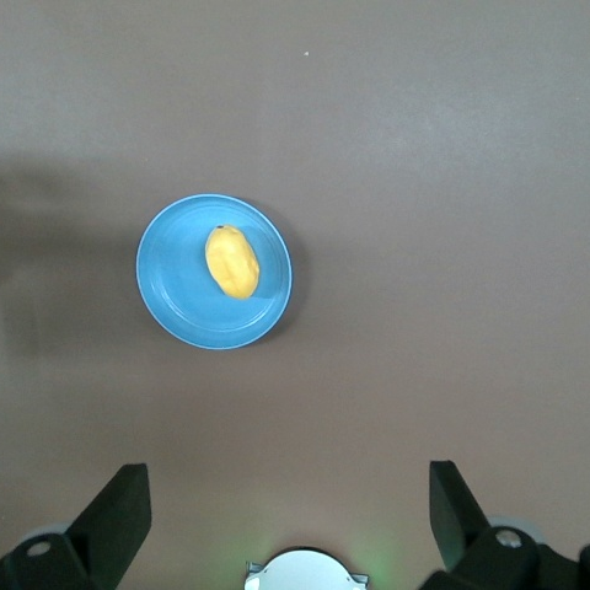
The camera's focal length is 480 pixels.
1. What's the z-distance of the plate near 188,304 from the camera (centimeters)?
62
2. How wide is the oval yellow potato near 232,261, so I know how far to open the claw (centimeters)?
6
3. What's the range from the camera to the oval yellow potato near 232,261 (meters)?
0.54
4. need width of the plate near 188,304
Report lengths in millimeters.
199
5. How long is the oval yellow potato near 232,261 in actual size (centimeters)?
9
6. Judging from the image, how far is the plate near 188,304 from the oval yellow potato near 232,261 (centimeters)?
12
